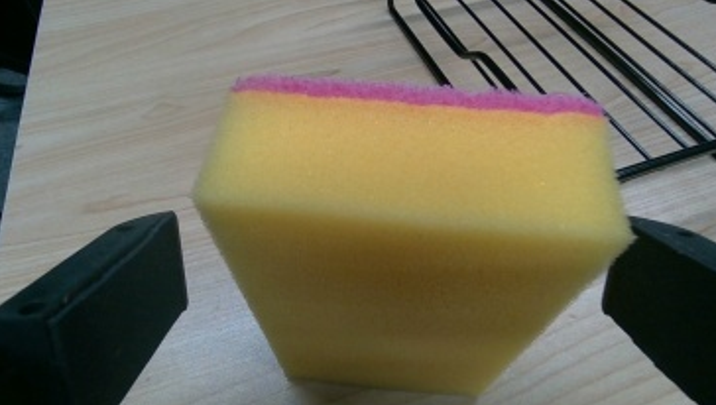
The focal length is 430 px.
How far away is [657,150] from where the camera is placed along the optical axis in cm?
21.8

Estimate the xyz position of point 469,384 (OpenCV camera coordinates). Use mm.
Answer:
(36, 59, 138)

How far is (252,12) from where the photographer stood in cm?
28.7

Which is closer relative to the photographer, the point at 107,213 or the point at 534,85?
the point at 107,213

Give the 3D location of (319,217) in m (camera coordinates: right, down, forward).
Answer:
(-0.006, 0.002, 0.068)

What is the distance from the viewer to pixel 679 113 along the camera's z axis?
0.759 feet

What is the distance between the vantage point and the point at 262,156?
0.236ft

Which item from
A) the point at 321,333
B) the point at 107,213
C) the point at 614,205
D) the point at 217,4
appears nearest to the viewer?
the point at 614,205

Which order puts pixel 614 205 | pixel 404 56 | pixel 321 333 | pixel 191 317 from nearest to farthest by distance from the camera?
pixel 614 205 → pixel 321 333 → pixel 191 317 → pixel 404 56

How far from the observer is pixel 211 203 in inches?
2.71

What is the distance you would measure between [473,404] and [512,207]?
0.11m

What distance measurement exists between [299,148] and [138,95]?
0.21 metres

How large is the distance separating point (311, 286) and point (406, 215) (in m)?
0.03

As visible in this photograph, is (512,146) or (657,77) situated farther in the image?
(657,77)

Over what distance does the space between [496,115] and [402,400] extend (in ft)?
0.37

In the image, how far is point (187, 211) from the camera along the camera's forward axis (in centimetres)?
19.4

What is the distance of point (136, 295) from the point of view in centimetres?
7.2

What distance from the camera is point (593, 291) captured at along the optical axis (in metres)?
0.17

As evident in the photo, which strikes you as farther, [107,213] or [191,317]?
[107,213]

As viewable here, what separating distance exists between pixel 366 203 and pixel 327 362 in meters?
0.08

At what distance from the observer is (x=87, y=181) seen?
0.20 metres

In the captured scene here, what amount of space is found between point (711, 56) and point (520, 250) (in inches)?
11.30

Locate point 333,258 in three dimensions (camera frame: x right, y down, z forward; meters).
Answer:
(-0.005, 0.010, 0.077)
